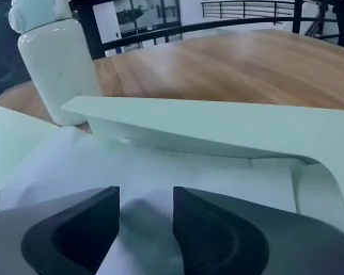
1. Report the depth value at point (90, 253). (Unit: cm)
7.2
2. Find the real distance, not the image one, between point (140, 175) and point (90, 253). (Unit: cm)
7.6
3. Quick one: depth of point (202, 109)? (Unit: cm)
11.0
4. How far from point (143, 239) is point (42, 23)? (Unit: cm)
21.7
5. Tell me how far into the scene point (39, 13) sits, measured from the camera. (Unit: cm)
9.8
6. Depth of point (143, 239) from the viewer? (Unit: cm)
10.6
